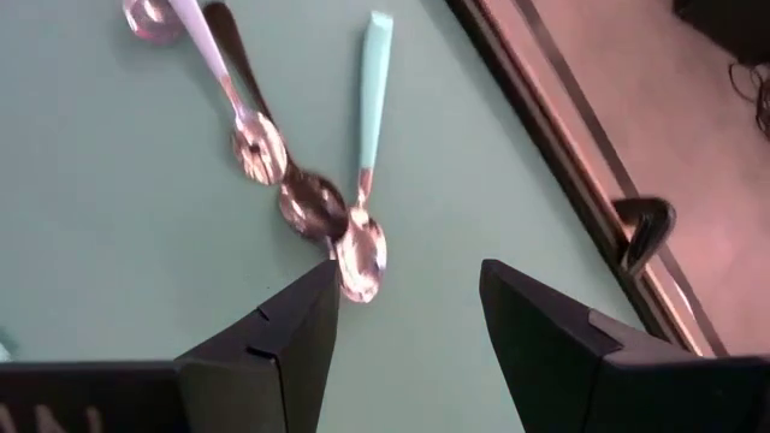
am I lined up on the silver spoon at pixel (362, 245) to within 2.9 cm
No.
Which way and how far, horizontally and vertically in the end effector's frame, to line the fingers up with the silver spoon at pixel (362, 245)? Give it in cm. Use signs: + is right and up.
-2.4, -5.1
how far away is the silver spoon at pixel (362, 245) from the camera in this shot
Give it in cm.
25.2
